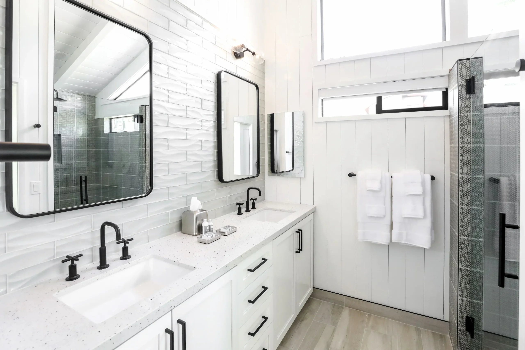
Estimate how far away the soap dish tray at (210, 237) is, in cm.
150.4
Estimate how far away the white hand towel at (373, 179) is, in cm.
210.4
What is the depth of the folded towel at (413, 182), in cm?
197.8
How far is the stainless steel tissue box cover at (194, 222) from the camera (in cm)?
164.0
